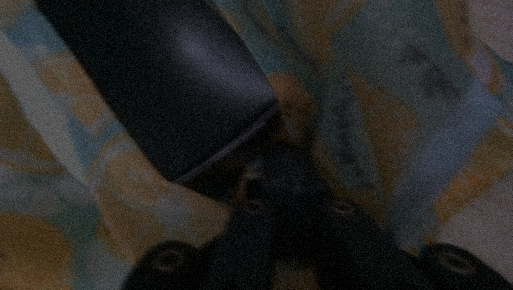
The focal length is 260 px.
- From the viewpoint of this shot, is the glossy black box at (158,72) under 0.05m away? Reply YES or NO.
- NO
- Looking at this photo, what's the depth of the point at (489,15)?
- 0.15m
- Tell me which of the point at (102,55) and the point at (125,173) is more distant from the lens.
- The point at (102,55)
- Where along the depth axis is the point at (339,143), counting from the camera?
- 0.08m
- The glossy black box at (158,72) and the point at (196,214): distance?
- 0.06m
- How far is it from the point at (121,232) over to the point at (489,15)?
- 0.22m
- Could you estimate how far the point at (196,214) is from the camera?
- 0.08m
